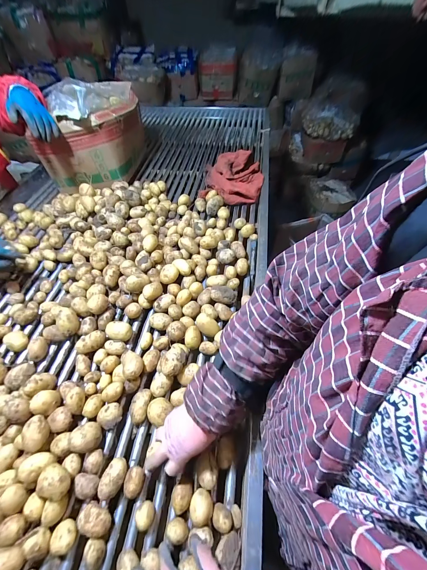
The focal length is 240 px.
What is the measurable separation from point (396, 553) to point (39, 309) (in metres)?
0.75

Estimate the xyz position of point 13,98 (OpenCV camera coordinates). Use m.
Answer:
(-0.595, -0.553, 0.705)

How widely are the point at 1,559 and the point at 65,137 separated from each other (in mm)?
1017

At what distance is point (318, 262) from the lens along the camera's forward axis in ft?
0.83

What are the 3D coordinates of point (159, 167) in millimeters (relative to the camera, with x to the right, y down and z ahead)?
(-260, -567, 1151)

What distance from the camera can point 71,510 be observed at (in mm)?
420

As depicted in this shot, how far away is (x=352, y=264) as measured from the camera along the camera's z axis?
20.6 centimetres

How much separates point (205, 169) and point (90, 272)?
2.413 ft

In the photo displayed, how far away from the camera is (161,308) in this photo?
0.62 m

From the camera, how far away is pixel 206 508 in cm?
38.8

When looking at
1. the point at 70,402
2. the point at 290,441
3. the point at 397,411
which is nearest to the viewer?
the point at 397,411

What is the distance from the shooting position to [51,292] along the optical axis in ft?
2.28

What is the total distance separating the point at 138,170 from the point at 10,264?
26.70 inches

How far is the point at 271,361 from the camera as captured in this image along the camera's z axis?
34.8 cm

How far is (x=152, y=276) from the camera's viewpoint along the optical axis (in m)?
0.67

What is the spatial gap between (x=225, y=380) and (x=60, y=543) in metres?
0.36

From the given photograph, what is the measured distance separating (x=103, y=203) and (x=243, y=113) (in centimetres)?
133.7

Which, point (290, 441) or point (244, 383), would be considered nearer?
point (290, 441)

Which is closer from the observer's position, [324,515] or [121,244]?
[324,515]

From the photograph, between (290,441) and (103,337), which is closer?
(290,441)

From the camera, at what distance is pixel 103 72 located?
199.0cm

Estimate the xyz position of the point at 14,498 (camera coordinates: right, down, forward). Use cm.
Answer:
(-33.7, 36.0, 40.1)

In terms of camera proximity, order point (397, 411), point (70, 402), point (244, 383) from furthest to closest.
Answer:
point (70, 402) > point (244, 383) > point (397, 411)
